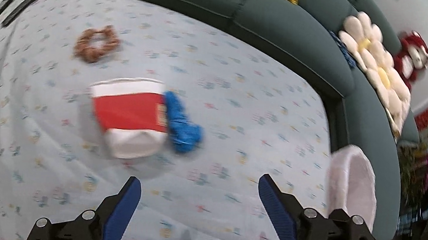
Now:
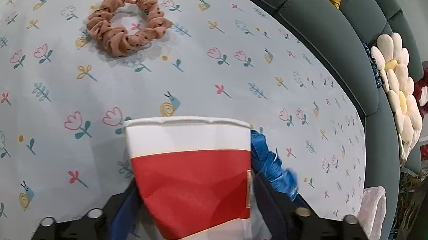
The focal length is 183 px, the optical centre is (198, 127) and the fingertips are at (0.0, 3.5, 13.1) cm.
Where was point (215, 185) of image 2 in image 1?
[136, 111]
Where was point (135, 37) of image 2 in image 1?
[99, 50]
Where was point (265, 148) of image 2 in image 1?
[173, 101]
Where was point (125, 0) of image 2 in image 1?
[95, 32]
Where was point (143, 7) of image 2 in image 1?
[105, 34]
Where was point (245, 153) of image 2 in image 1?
[154, 97]
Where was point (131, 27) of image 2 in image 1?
[99, 46]
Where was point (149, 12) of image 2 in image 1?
[108, 36]
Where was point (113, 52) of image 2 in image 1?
[89, 60]
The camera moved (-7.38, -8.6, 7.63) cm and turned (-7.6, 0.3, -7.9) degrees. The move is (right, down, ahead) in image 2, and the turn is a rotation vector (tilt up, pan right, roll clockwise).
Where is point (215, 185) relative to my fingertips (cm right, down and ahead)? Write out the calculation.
In image 1: (136, 111)
Lens distortion: small
With the camera's turn undone = (136, 111) rotated by (7.6, -0.3, 7.9) degrees = (138, 77)
Disparity in y = 77 − 185 = -108 px
Pixels from centre = 77 − 127 = -50 px
Depth = (focal length × move down − pixels from centre × move ahead) ÷ disparity = (183 × (-8.6) − (-50) × 7.63) ÷ (-108) = (-1573.8 − (-381.5)) ÷ (-108) = -1192.3 ÷ (-108) = 11.0 cm
Right of the camera = (x − centre x) × depth ÷ focal length = (215 − 198) × 11.0 ÷ 183 = 1.0 cm
Down from the camera = (y − centre y) × depth ÷ focal length = (185 − 127) × 11.0 ÷ 183 = 3.5 cm
From the fingertips = (right, down, depth) − fingertips = (1.0, 3.5, 11.0) − (0.0, 3.5, 13.1) = (1.0, 0.0, -2.1) cm
Between the fingers? yes
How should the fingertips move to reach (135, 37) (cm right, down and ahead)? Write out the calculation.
In image 1: (99, 50)
Lens distortion: too large to triangulate
Depth ≈ 12.1 cm
Right of the camera ≈ -4.8 cm
Down from the camera ≈ -6.9 cm
From the fingertips = (right, down, depth) − fingertips = (-4.8, -6.9, 12.1) − (0.0, 3.5, 13.1) = (-4.8, -10.4, -1.0) cm
Between the fingers? no
